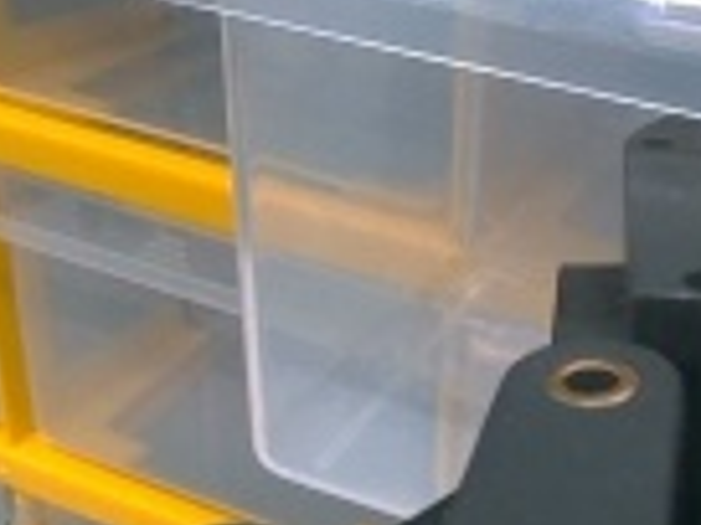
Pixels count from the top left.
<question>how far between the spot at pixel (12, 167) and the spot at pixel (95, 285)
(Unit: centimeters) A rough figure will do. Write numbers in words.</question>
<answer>three centimetres</answer>
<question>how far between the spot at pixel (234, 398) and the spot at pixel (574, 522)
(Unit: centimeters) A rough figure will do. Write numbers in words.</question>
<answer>twenty-one centimetres</answer>
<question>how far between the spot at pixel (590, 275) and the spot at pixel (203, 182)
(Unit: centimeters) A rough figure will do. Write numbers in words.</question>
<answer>fifteen centimetres</answer>
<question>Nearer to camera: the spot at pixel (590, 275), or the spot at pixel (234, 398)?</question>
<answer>the spot at pixel (590, 275)</answer>
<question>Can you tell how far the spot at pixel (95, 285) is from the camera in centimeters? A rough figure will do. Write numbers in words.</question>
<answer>twenty-eight centimetres</answer>
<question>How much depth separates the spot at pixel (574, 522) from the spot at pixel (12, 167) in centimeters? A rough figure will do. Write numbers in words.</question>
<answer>twenty centimetres</answer>
